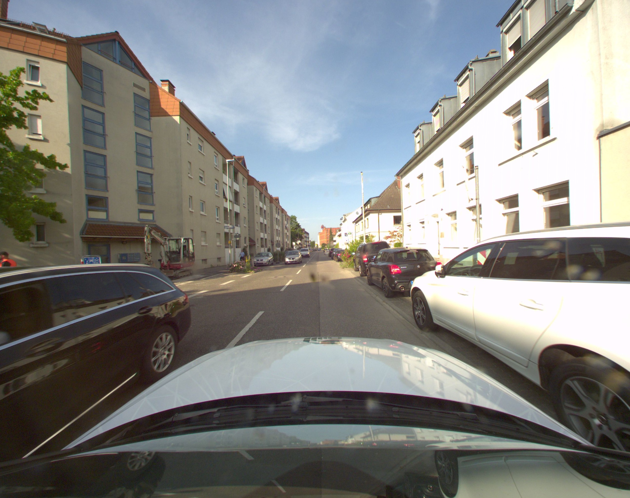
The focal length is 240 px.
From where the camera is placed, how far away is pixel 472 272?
2907 millimetres

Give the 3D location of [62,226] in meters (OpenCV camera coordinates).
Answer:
(-13.84, -1.14, 12.70)

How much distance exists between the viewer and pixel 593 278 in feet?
5.43

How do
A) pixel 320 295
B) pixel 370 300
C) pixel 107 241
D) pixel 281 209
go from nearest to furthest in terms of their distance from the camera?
1. pixel 370 300
2. pixel 320 295
3. pixel 107 241
4. pixel 281 209

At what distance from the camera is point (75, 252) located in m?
13.0

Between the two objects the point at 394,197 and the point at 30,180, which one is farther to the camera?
the point at 394,197

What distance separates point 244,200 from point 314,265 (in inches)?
720

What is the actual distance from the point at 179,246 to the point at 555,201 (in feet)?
60.7

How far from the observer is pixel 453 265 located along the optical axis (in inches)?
135

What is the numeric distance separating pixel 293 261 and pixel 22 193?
18512 mm

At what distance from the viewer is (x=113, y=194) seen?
15956 millimetres

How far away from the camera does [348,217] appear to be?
61130 millimetres

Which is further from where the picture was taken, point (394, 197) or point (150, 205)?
point (394, 197)

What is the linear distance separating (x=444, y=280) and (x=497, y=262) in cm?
92

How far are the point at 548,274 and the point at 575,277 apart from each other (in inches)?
8.5

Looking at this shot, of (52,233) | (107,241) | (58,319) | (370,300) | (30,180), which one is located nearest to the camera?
(58,319)

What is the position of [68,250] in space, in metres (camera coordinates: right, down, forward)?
(-13.65, 0.16, 12.81)

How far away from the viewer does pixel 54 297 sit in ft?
8.71

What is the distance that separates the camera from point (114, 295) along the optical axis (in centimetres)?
305

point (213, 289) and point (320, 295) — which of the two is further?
point (213, 289)

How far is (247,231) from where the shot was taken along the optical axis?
3418 cm

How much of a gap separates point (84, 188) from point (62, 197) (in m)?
2.30

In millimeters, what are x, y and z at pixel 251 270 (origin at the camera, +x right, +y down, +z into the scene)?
(-4909, 1656, 17105)
